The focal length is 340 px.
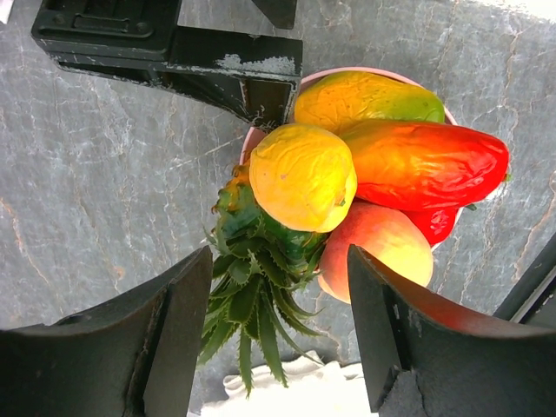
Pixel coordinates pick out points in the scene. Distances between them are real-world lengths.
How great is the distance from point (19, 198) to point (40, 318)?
0.717 feet

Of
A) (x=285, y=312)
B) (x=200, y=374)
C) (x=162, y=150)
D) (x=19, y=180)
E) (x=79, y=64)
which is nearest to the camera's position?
(x=79, y=64)

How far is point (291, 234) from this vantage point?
226mm

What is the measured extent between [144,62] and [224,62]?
1.22 inches

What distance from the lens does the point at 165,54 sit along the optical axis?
129mm

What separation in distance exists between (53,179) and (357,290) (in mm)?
410

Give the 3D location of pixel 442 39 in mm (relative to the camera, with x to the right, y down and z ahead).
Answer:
(124, -133, 262)

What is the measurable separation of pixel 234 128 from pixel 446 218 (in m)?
0.203

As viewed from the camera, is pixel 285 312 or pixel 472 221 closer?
pixel 285 312

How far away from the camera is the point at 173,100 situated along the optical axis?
0.328 meters

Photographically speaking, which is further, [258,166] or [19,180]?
[19,180]

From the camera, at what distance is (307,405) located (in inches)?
16.98

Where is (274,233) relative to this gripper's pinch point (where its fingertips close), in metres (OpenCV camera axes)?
(-0.004, -0.003, 0.077)

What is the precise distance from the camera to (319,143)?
17.5 centimetres

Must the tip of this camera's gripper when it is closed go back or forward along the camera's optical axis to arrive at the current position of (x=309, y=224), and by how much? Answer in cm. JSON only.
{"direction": "forward", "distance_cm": 3.2}

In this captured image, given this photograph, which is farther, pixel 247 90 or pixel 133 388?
pixel 247 90

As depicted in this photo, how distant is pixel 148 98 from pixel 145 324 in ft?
1.003

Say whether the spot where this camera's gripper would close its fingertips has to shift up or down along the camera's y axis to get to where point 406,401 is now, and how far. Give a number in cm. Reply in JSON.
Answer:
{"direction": "down", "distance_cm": 2.7}

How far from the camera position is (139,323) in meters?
0.073

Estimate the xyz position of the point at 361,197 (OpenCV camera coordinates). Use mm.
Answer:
(52, -8, 224)

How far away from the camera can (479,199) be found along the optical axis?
0.688 feet

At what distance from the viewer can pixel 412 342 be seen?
2.95 inches

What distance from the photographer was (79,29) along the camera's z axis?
12.6 centimetres

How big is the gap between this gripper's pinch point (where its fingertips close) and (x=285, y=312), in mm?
77

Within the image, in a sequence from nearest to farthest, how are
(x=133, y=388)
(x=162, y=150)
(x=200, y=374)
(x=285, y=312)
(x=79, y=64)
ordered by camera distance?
(x=133, y=388)
(x=79, y=64)
(x=285, y=312)
(x=162, y=150)
(x=200, y=374)

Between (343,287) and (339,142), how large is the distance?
9.5 centimetres

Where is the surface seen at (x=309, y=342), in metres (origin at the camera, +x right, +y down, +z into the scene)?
(0.034, 0.170, 0.436)
